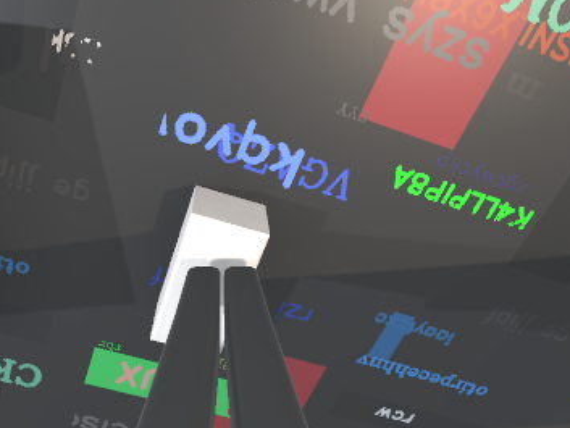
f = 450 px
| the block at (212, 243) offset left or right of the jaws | left 0.3 centimetres |
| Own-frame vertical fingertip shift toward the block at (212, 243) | up |
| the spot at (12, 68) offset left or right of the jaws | left 6.2 centimetres |
